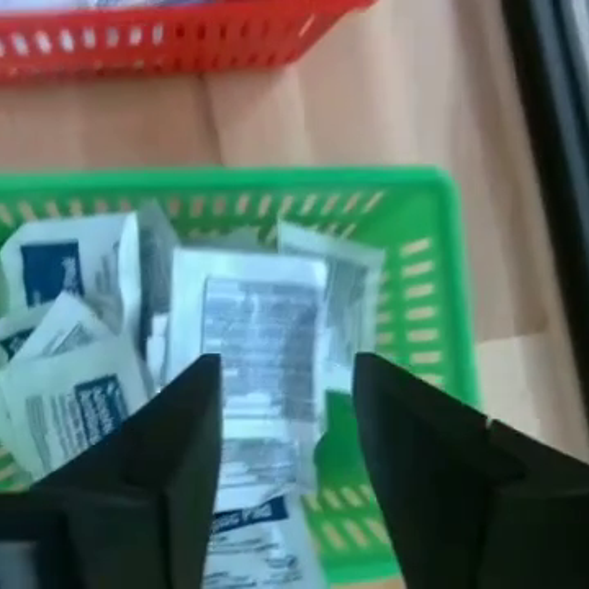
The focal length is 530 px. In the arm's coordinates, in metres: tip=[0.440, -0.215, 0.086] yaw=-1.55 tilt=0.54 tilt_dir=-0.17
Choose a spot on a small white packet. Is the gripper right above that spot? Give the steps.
Small white packet: pixel (260, 545)
Where the gripper would land: (276, 385)
Offset right in the image ~ -0.004 m
Offset up in the image ~ -0.040 m
Image right, in the arm's axes = (cos(yaw), sin(yaw)) = (cos(-1.55), sin(-1.55)) = (0.021, -1.000)
Image up, in the arm's axes = (-sin(yaw), cos(yaw)) = (1.000, 0.021)
Move = offset right * image right + offset up * image up = -0.004 * (0.021, -1.000) + (-0.040) * (1.000, 0.021) = (-0.040, 0.003) m
New position = tip + move = (0.440, -0.215) + (-0.040, 0.003) = (0.400, -0.212) m
Length of the move = sqrt((-0.040)**2 + 0.003**2) = 0.040 m
Lined up (within 0.02 m)? 0.040 >= 0.02, so no
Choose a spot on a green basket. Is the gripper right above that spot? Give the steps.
Green basket: pixel (388, 206)
Where the gripper would land: (276, 385)
Offset right in the image ~ 0.037 m
Offset up in the image ~ 0.054 m
Image right, in the arm's axes = (cos(yaw), sin(yaw)) = (cos(-1.55), sin(-1.55)) = (0.021, -1.000)
Image up, in the arm's axes = (-sin(yaw), cos(yaw)) = (1.000, 0.021)
Move = offset right * image right + offset up * image up = 0.037 * (0.021, -1.000) + 0.054 * (1.000, 0.021) = (0.055, -0.036) m
New position = tip + move = (0.440, -0.215) + (0.055, -0.036) = (0.495, -0.251) m
Length of the move = sqrt(0.055**2 + (-0.036)**2) = 0.066 m
Lined up (within 0.02 m)? 0.066 >= 0.02, so no
